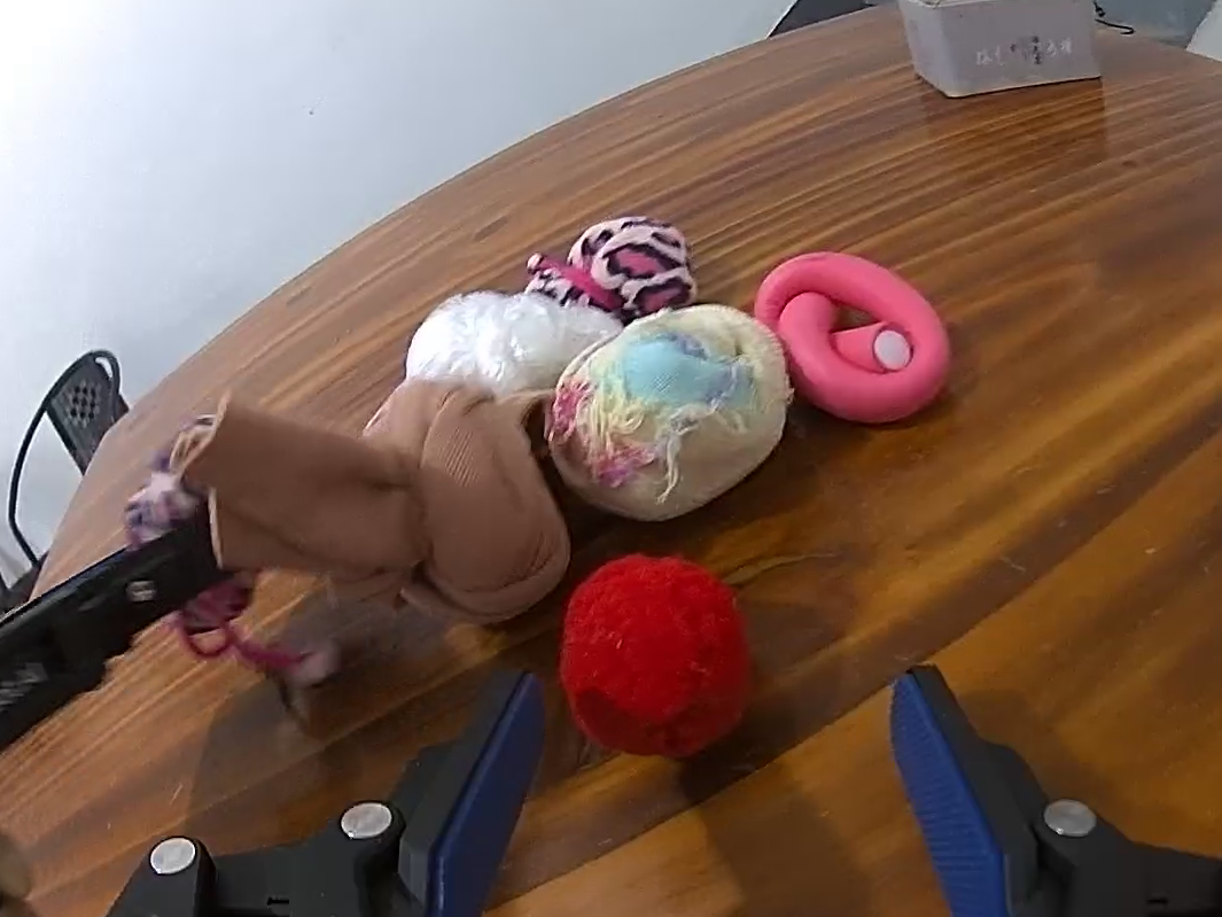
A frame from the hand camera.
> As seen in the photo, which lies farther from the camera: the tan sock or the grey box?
I'd go with the grey box.
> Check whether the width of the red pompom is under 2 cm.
No.
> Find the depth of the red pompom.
12.3 cm from the camera.
